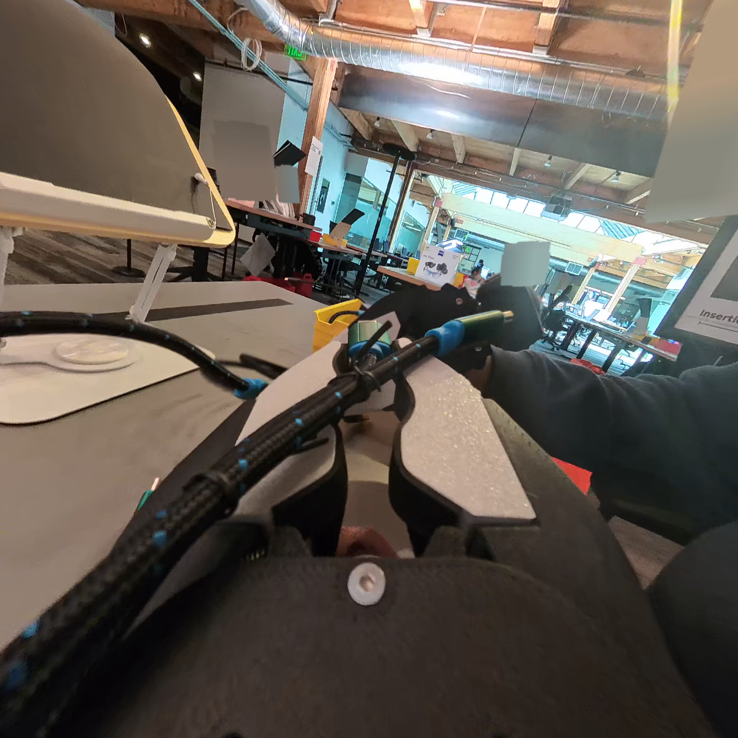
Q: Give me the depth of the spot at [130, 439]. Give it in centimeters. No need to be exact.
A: About 27 cm from the camera.
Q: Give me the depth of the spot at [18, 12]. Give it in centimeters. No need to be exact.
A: About 28 cm from the camera.
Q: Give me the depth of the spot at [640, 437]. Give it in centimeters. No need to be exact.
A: About 31 cm from the camera.
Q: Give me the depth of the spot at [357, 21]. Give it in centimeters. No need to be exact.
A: About 365 cm from the camera.
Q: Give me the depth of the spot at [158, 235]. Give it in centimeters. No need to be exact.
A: About 32 cm from the camera.
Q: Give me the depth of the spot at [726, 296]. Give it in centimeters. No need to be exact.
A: About 55 cm from the camera.
